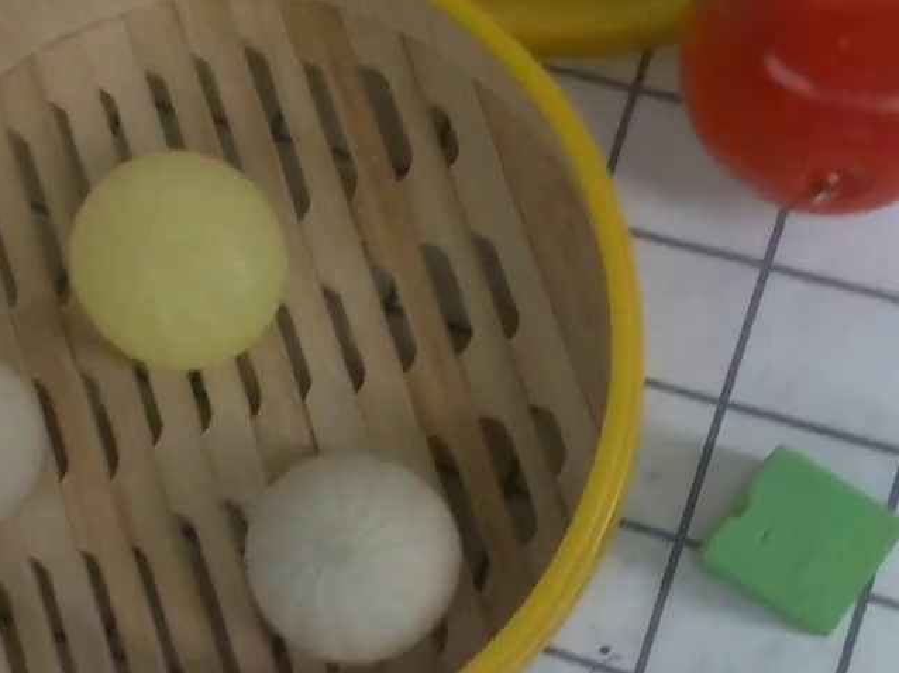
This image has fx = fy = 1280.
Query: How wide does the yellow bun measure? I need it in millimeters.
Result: 54 millimeters
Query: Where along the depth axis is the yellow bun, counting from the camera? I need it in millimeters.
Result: 313 millimeters
